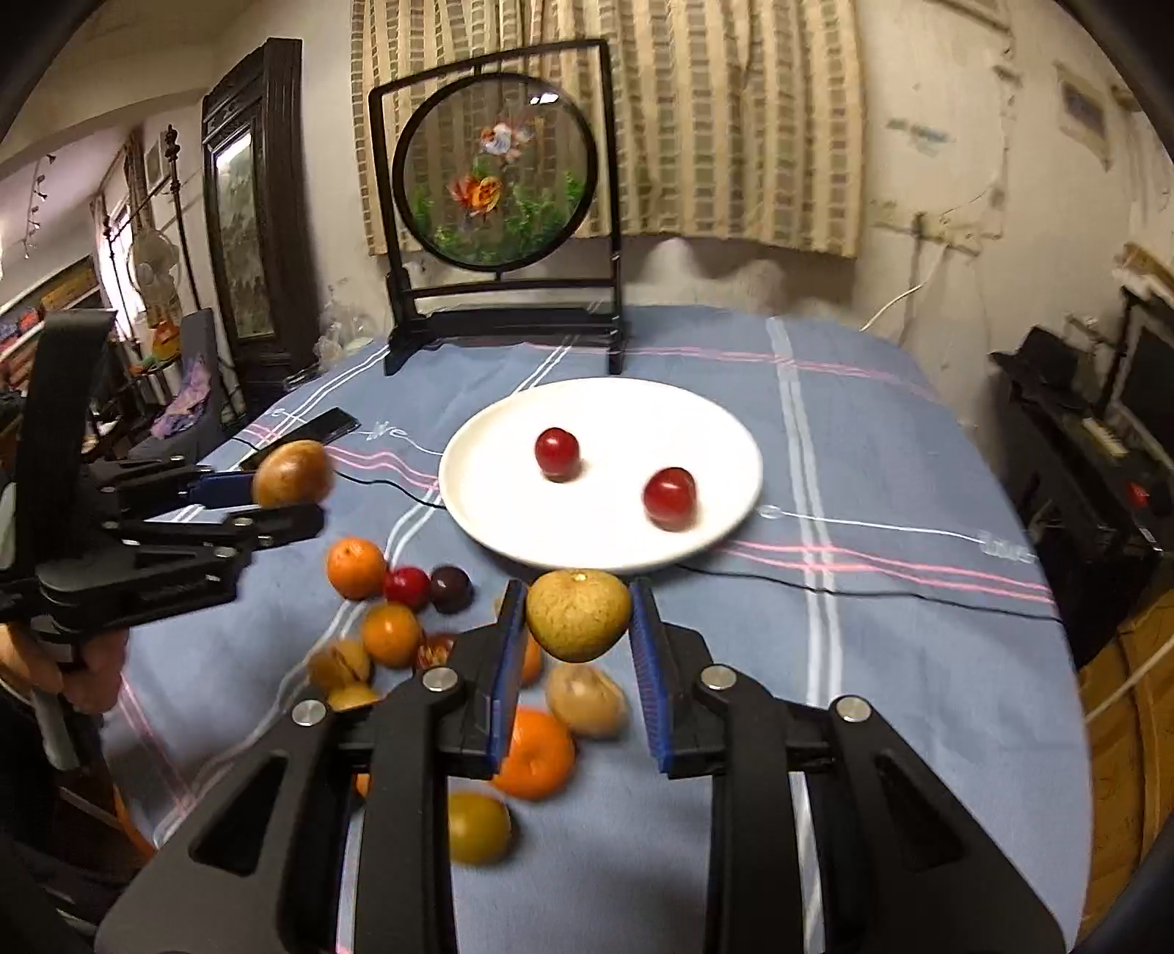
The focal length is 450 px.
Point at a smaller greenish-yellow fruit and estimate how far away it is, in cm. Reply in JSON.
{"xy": [578, 615], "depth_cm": 10.3}
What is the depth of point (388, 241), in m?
0.57
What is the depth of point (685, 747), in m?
0.06
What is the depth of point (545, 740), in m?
0.17
